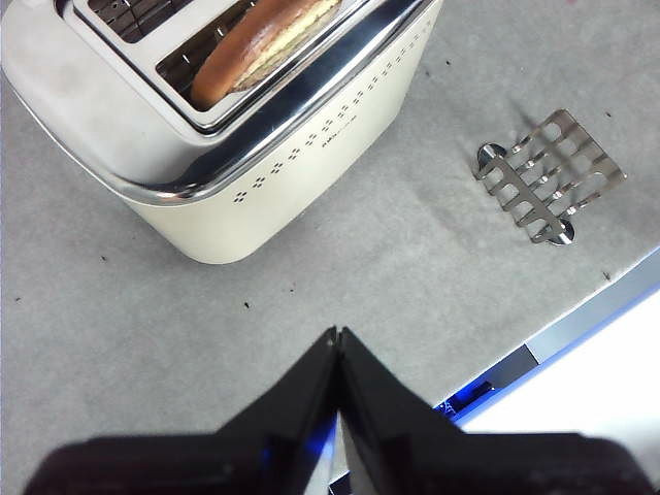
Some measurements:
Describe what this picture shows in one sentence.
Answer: A cream and silver toaster with a piece of bread in one slot sits on a grey surface near a small metal rack, with a black gripper at the bottom edge.
Give the depth of pixel (218, 296) relative to the camera. Round it. Say it as you would aloud.
Answer: thirty-nine centimetres
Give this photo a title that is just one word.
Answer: Breakfast
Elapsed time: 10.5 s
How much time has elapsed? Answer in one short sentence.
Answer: The elapsed time is 10.5 seconds.
Depth to pixel (463, 74), please. Round it. Say it as you would aloud.
Answer: forty-six centimetres
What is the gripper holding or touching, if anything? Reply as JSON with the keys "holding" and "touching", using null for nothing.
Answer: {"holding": null, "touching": null}
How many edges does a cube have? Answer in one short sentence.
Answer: A cube has 12 edges.
